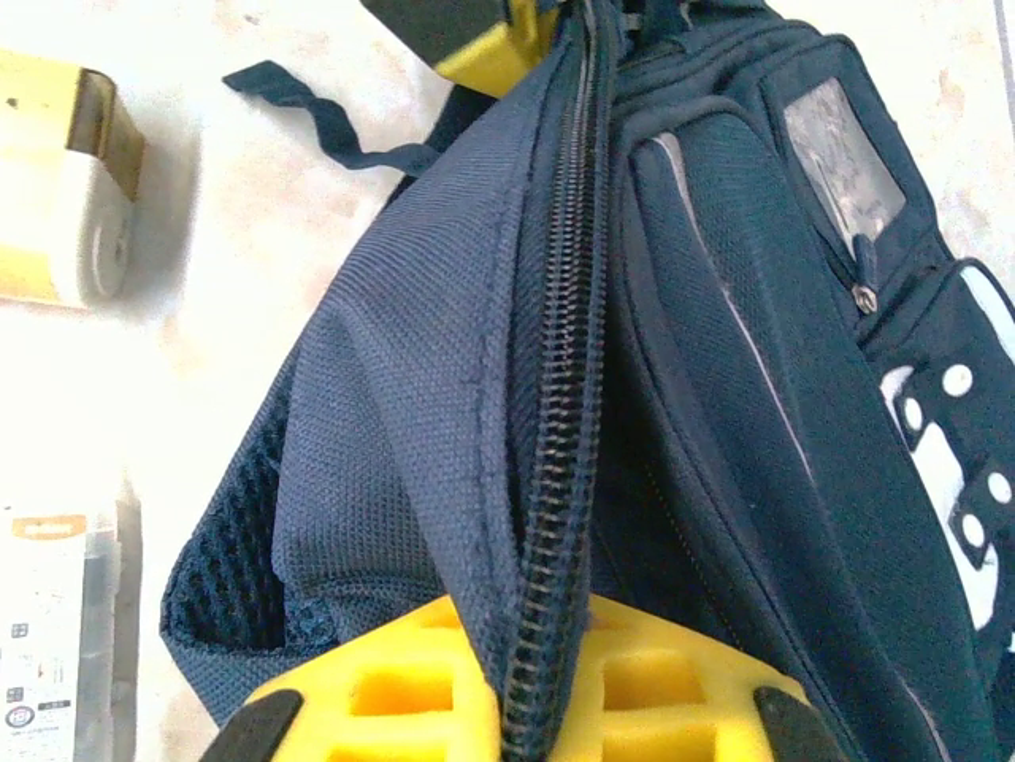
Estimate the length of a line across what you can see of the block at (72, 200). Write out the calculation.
Physical size ~ 8.8 cm
Opposite edges: (72, 64), (72, 307)
Size in the image = 307 - 64 = 243 px
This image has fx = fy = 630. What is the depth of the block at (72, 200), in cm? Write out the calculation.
Distance = focal length * physical size / size in the image = 630 * 8.8 / 243 = 22.8 cm
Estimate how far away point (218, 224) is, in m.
0.277
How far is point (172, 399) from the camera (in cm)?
26.4
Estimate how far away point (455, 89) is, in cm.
27.7
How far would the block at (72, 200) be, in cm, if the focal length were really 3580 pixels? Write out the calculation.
Distance = focal length * physical size / size in the image = 3580 * 8.8 / 243 = 129.6 cm
